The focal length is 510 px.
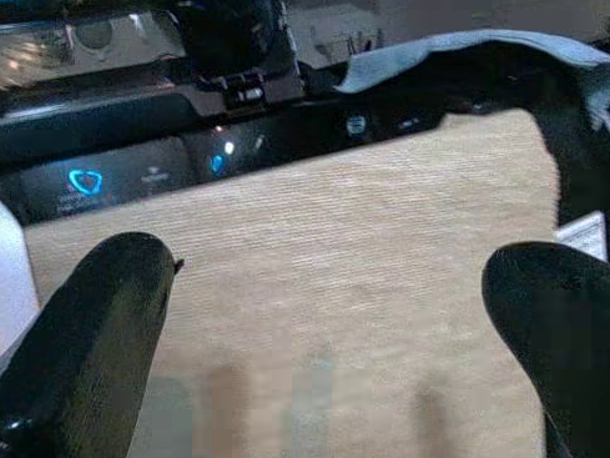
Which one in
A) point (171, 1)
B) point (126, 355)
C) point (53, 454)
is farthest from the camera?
point (171, 1)

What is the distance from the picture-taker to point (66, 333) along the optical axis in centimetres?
6.5

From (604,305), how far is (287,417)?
136mm

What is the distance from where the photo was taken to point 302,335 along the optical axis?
18.3 cm

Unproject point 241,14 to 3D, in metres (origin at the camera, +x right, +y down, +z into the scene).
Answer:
(-0.070, -0.234, 0.546)

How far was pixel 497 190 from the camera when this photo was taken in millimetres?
198

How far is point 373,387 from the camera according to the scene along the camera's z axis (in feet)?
0.629

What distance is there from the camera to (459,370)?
0.201 metres

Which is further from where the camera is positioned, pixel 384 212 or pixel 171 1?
pixel 171 1

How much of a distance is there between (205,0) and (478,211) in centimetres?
45.4

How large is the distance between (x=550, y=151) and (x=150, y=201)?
0.160m

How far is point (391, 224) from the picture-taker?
0.189 m

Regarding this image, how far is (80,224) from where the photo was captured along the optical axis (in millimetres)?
164

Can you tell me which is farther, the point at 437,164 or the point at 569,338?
the point at 437,164

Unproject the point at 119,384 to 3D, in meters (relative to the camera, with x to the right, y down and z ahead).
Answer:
(-0.027, 0.023, 0.073)

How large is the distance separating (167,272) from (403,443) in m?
0.138

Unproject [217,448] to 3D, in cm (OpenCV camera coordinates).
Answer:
(-3.1, 7.8, 18.0)

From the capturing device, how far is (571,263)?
0.275 feet

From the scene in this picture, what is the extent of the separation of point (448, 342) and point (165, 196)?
0.395 feet

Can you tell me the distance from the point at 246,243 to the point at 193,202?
0.076 feet

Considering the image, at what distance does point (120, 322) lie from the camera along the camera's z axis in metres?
0.074

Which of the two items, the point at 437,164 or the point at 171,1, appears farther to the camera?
the point at 171,1

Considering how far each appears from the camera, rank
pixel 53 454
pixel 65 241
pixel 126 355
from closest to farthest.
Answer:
1. pixel 53 454
2. pixel 126 355
3. pixel 65 241
